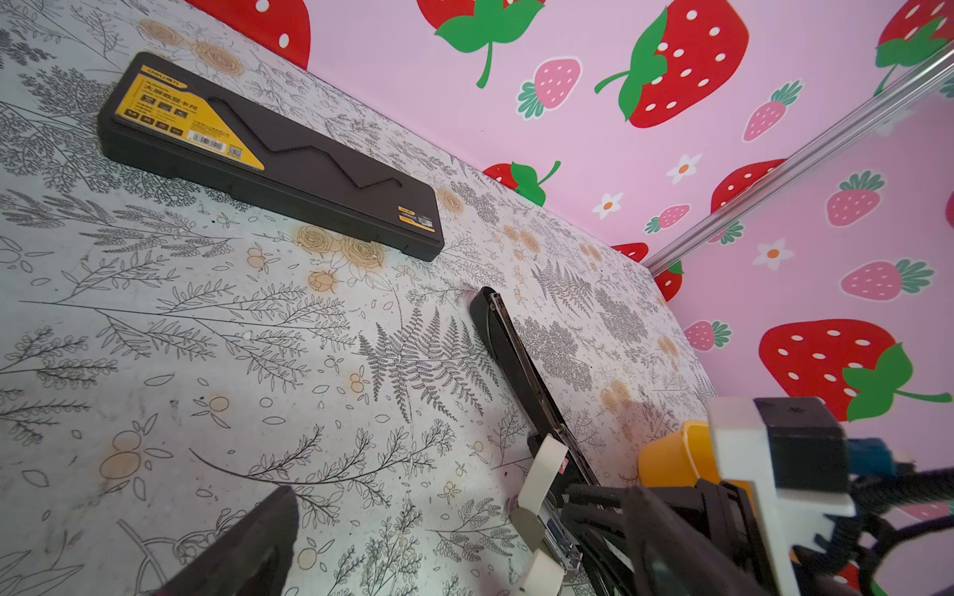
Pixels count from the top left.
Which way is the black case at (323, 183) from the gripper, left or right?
Left.

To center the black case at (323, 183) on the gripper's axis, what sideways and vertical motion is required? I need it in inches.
4.5 in left, 2.1 in up.

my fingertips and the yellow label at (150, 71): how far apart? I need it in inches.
About 13.1 in.

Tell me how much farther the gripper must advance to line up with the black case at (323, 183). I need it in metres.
About 0.236 m.

